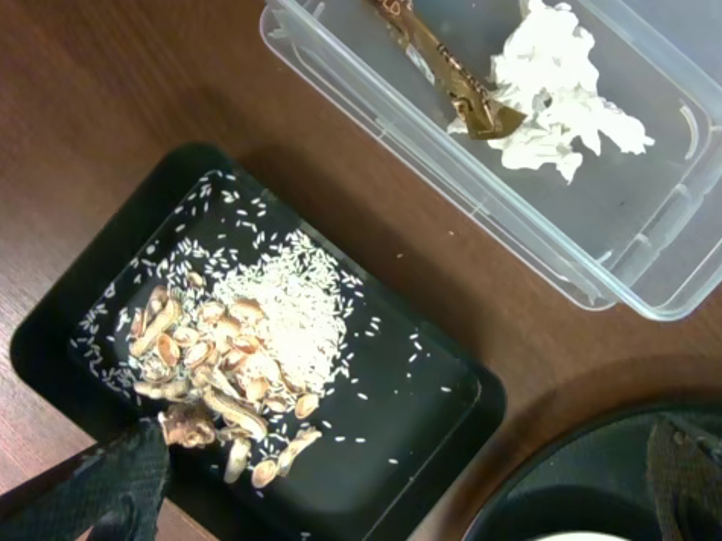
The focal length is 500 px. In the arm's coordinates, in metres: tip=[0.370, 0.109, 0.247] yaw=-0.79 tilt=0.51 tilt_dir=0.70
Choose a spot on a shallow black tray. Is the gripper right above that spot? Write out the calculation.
Shallow black tray: pixel (351, 496)
Where the gripper would land: (393, 338)
Error right in the picture ≈ -0.028 m
Error up in the picture ≈ -0.110 m
Picture right, in the arm's axes = (cos(yaw), sin(yaw)) = (cos(-0.79), sin(-0.79)) = (0.704, -0.710)
Picture up, in the arm's axes = (-sin(yaw), cos(yaw)) = (0.710, 0.704)
Move = error right * picture right + error up * picture up = -0.028 * (0.704, -0.710) + (-0.110) * (0.710, 0.704) = (-0.098, -0.058) m
New position = tip + move = (0.370, 0.109) + (-0.098, -0.058) = (0.272, 0.051) m
Distance to move = sqrt((-0.098)^2 + (-0.058)^2) = 0.114 m
Lined up (within 0.02 m)? 0.114 >= 0.02, so no
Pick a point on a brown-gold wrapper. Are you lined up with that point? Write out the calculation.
Brown-gold wrapper: pixel (493, 120)
Where the gripper would land: (393, 338)
Error right in the picture ≈ 0.061 m
Error up in the picture ≈ 0.141 m
Picture right, in the arm's axes = (cos(yaw), sin(yaw)) = (cos(-0.79), sin(-0.79)) = (0.704, -0.710)
Picture up, in the arm's axes = (-sin(yaw), cos(yaw)) = (0.710, 0.704)
Move = error right * picture right + error up * picture up = 0.061 * (0.704, -0.710) + 0.141 * (0.710, 0.704) = (0.143, 0.056) m
New position = tip + move = (0.370, 0.109) + (0.143, 0.056) = (0.513, 0.165) m
Distance to move = sqrt(0.143^2 + 0.056^2) = 0.154 m
Lined up (within 0.02 m)? 0.154 >= 0.02, so no
